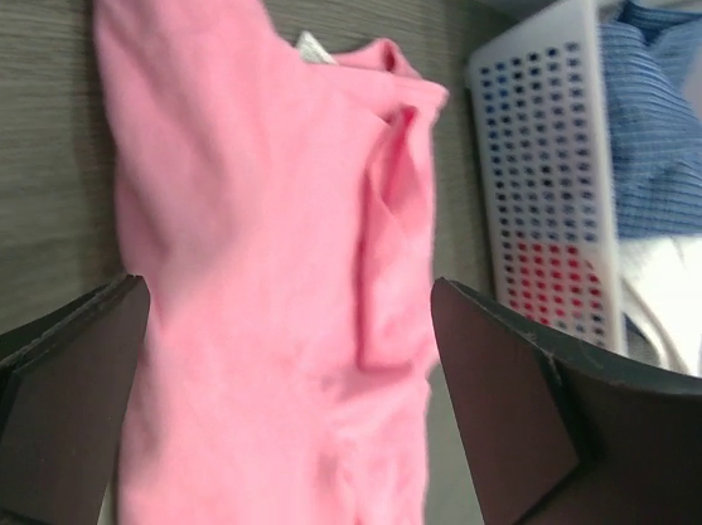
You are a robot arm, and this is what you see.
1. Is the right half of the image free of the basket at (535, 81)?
No.
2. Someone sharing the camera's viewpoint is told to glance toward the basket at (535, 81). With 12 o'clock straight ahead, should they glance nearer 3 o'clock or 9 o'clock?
3 o'clock.
